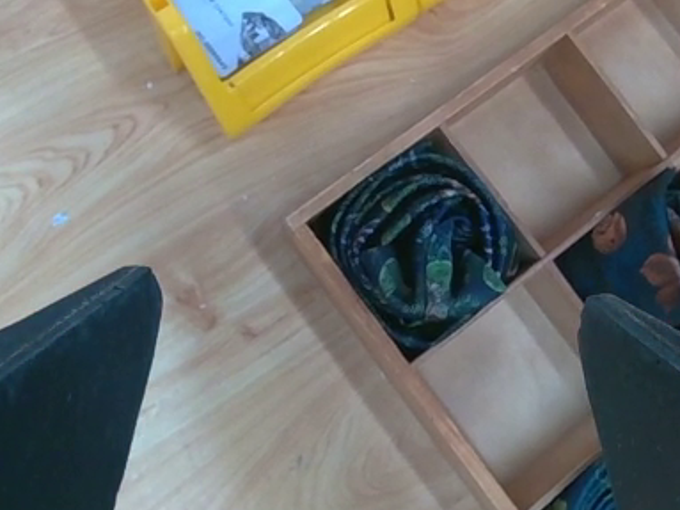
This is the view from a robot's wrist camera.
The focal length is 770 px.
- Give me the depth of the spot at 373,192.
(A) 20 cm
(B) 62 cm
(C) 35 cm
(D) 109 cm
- (C)
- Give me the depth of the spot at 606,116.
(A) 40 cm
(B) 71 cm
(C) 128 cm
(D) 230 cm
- (A)
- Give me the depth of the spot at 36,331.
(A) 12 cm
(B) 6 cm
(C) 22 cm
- (A)
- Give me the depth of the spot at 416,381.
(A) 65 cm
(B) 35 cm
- (B)
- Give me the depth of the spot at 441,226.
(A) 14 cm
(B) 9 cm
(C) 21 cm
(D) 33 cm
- (D)
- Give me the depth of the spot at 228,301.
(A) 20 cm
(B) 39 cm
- (B)
